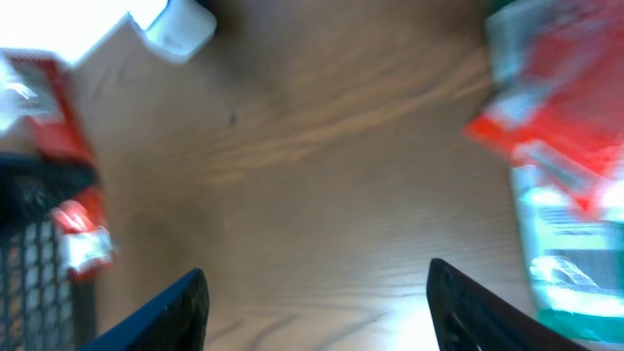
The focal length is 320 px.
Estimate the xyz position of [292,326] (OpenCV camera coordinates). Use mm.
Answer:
(-19, 179, 371)

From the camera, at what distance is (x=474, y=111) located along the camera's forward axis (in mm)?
277

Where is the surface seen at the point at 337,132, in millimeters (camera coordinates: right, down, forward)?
(31, -46, 345)

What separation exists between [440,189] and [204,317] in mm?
252

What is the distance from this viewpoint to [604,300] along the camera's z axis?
0.221 meters

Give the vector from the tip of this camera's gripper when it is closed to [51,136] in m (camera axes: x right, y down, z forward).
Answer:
(-0.161, -0.059, 0.101)

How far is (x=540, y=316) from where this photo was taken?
24.6 centimetres

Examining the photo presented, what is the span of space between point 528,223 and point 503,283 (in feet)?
0.184

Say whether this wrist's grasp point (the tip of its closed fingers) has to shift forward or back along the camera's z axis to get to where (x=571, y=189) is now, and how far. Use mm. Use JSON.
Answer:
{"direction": "forward", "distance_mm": 102}

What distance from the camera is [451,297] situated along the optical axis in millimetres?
76

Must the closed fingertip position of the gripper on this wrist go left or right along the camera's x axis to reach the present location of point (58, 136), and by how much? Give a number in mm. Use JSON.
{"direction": "left", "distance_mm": 158}

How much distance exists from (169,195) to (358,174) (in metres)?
0.314

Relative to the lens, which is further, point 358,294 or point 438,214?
point 358,294

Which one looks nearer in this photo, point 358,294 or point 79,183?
point 79,183

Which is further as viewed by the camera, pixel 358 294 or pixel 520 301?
pixel 358 294

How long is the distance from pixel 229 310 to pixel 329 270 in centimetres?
16.8

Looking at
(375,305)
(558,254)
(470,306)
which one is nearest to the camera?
(470,306)

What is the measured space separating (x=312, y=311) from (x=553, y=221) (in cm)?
24.8

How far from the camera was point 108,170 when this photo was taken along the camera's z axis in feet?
1.915

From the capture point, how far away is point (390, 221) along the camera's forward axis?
0.314 m

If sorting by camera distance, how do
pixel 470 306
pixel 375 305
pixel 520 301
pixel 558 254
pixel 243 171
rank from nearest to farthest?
pixel 470 306
pixel 558 254
pixel 520 301
pixel 375 305
pixel 243 171

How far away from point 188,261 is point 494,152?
41.7 cm

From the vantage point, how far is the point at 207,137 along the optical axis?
450mm

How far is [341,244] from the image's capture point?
34.1 centimetres

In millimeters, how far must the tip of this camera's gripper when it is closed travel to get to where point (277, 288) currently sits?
309

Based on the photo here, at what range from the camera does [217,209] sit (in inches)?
17.17

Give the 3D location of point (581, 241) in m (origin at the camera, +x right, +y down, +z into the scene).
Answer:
(0.198, 0.049, 0.227)
